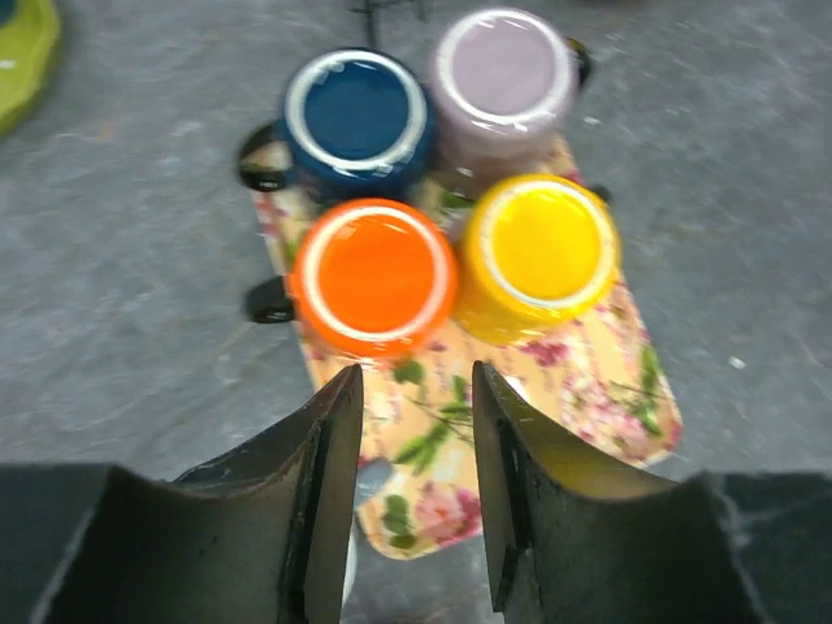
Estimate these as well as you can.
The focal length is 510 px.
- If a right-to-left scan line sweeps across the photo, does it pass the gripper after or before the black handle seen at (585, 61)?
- After
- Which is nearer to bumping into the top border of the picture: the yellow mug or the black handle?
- The black handle
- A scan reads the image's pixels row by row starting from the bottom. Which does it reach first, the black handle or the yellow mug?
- The yellow mug
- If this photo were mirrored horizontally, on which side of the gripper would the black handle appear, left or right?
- Left
